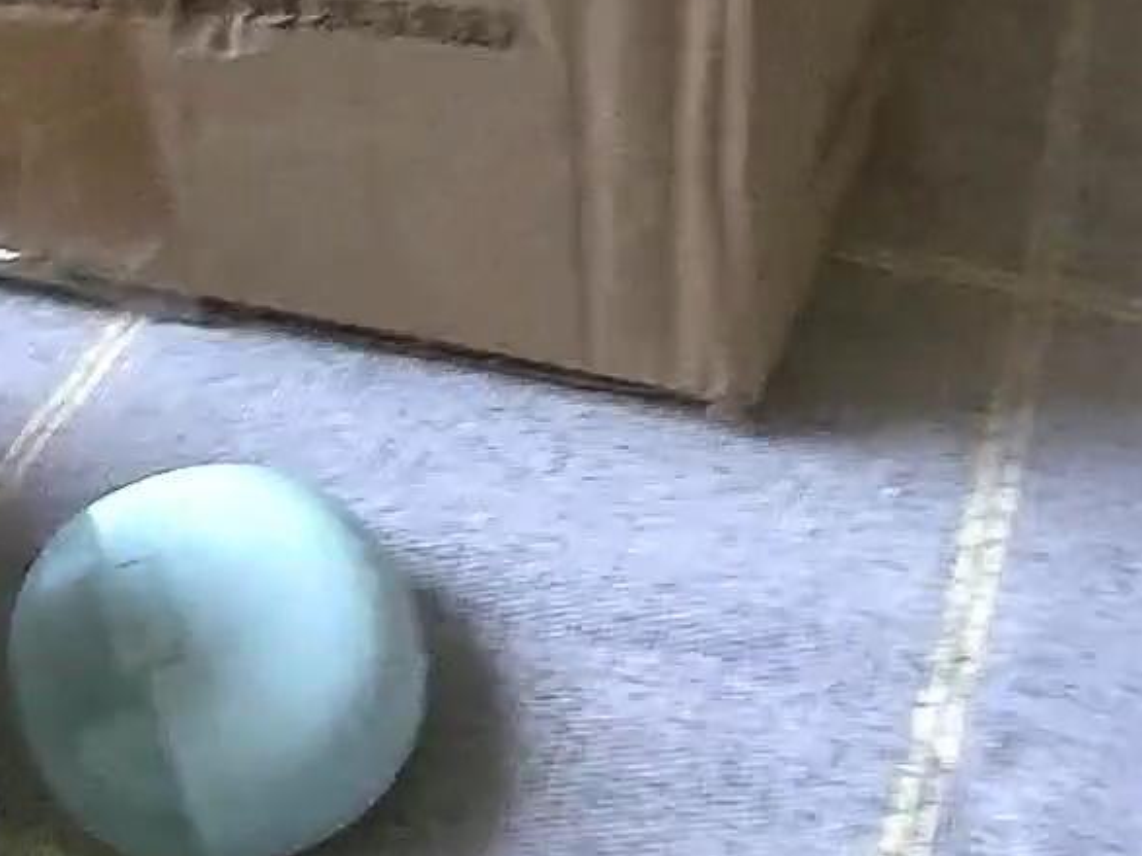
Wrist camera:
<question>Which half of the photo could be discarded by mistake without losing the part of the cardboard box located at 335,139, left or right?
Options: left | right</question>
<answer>right</answer>
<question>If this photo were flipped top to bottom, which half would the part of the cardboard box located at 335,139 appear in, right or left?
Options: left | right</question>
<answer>left</answer>
